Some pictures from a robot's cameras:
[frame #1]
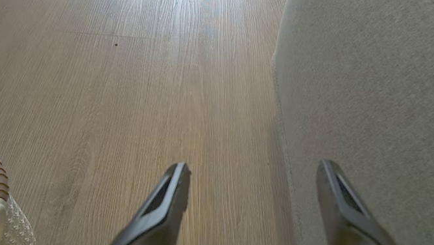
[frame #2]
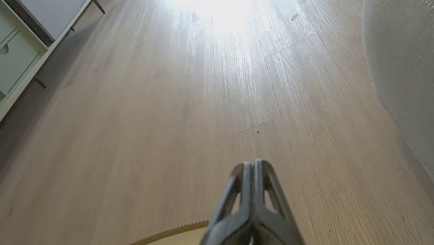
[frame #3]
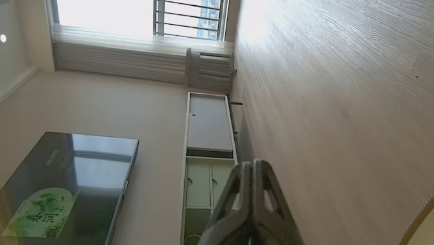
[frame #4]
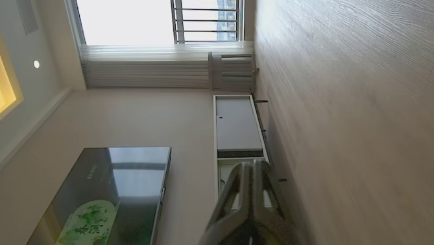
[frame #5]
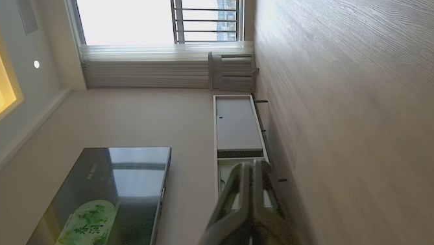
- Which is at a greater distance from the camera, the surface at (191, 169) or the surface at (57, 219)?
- Of the surface at (191, 169) and the surface at (57, 219), the more distant from the viewpoint is the surface at (191, 169).
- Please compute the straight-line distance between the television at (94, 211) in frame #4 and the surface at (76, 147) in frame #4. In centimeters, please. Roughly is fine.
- A straight line from the television at (94, 211) in frame #4 to the surface at (76, 147) in frame #4 would be 103 centimeters long.
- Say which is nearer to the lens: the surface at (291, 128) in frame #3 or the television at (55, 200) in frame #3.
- Between the surface at (291, 128) in frame #3 and the television at (55, 200) in frame #3, the one more in the foreground is the surface at (291, 128) in frame #3.
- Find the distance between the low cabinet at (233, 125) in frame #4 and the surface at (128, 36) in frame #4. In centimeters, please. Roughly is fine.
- The distance separating the low cabinet at (233, 125) in frame #4 and the surface at (128, 36) in frame #4 is roughly 264 centimeters.
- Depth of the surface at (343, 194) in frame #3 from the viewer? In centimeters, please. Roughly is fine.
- The image puts the surface at (343, 194) in frame #3 at a depth of 98 centimeters.
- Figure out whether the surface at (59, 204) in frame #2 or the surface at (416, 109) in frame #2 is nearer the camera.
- Looking at the surface at (416, 109) in frame #2 and the surface at (59, 204) in frame #2, what sits nearer the lens is the surface at (416, 109) in frame #2.
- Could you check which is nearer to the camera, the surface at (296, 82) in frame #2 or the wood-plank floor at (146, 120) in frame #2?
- Measured from the camera, the closer of the surface at (296, 82) in frame #2 and the wood-plank floor at (146, 120) in frame #2 is the surface at (296, 82) in frame #2.
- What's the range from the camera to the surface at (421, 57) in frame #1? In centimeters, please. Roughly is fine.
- The distance between the lens and the surface at (421, 57) in frame #1 is 16 centimeters.
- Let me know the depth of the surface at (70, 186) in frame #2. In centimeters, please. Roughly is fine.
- The surface at (70, 186) in frame #2 has a depth from the camera of 107 centimeters.
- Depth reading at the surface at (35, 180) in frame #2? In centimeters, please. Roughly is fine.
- By my estimate, the surface at (35, 180) in frame #2 is 122 centimeters from the camera.
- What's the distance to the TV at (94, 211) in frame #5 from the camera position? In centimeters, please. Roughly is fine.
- The depth of the TV at (94, 211) in frame #5 is 220 centimeters.
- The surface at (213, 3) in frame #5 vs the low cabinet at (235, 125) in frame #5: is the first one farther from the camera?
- Yes.
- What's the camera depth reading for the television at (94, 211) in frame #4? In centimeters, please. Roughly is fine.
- Along the camera's viewing axis, the television at (94, 211) in frame #4 is 220 centimeters out.
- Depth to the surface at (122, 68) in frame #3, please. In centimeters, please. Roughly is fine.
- In camera coordinates, the surface at (122, 68) in frame #3 has a depth of 401 centimeters.
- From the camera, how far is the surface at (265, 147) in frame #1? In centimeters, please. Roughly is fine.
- The surface at (265, 147) in frame #1 has a depth from the camera of 49 centimeters.
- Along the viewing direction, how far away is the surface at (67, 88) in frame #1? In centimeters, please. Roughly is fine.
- The distance from the camera to the surface at (67, 88) in frame #1 comes out to 54 centimeters.
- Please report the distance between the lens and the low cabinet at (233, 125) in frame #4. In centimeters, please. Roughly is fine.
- Seen from the camera, the low cabinet at (233, 125) in frame #4 lies at a depth of 241 centimeters.
